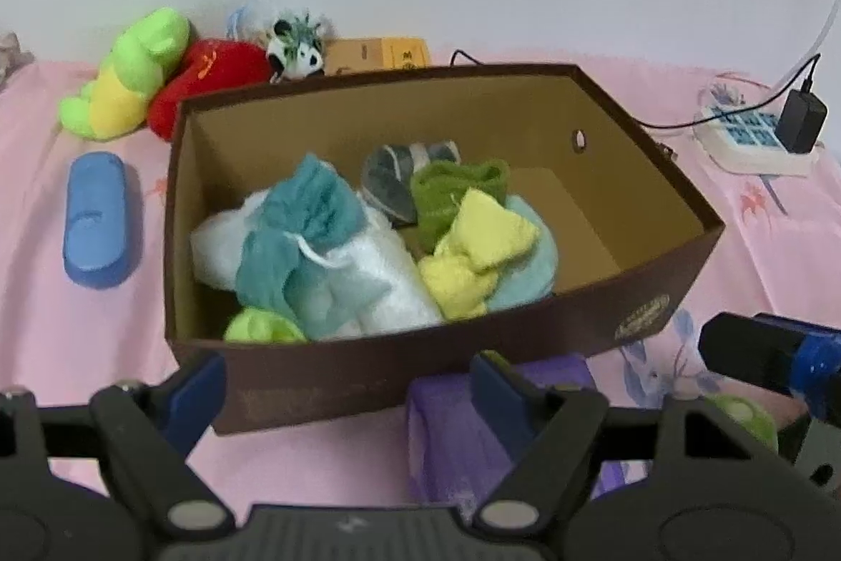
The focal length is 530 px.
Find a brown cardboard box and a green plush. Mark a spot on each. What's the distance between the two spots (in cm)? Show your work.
Brown cardboard box: at (634, 230), depth ≈ 35.9 cm
Green plush: at (440, 185), depth ≈ 34.0 cm
Offset across the image ≈ 15.6 cm
Depth offset = 35.9 - 34.0 = 1.9 cm
Distance = √(offset across the image² + depth offset²) = √(15.6² + 1.9²) = 15.7 cm
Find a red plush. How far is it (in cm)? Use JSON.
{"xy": [214, 63], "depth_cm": 50.6}
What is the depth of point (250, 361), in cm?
22.5
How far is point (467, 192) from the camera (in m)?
0.311
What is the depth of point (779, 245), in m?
0.396
